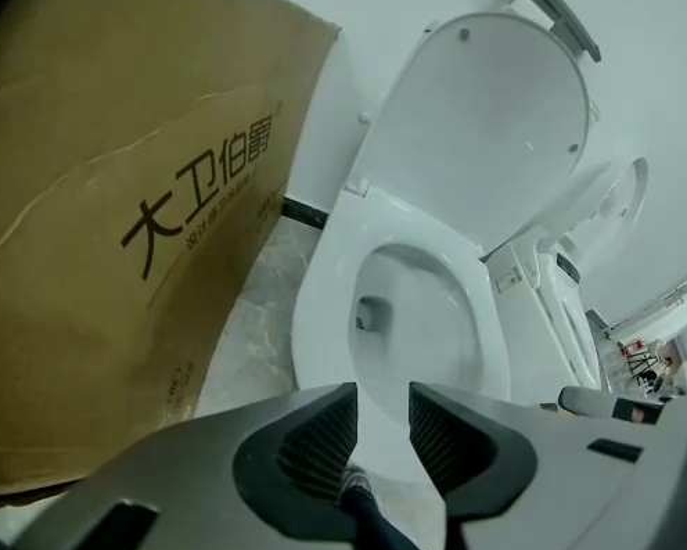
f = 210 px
Operator: How far away from the viewer does the spot at pixel (362, 198) sit, in cm? A rough figure will do.
Robot: 34 centimetres.
Operator: What's the distance to the spot at pixel (251, 238) from the camera position, in cm? A rough figure will do.
Robot: 56 centimetres.
Operator: Is distance camera to the spot at pixel (468, 143) smaller than 50 centimetres? (yes/no)
Robot: Yes.
